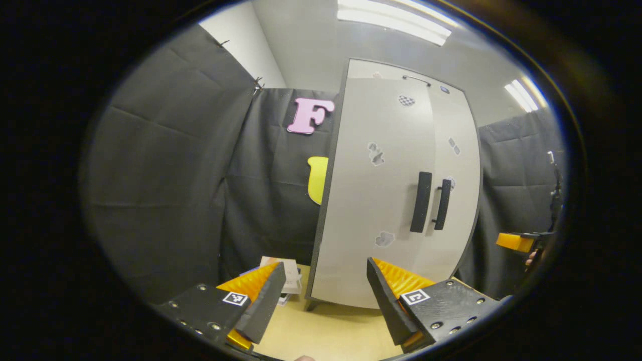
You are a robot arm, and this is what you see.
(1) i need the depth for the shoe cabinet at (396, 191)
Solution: ~0.359 m.
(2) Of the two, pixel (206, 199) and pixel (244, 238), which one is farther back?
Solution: Pixel (244, 238).
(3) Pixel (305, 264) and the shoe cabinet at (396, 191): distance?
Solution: ~0.841 m.
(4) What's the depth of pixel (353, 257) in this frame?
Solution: ~0.368 m.
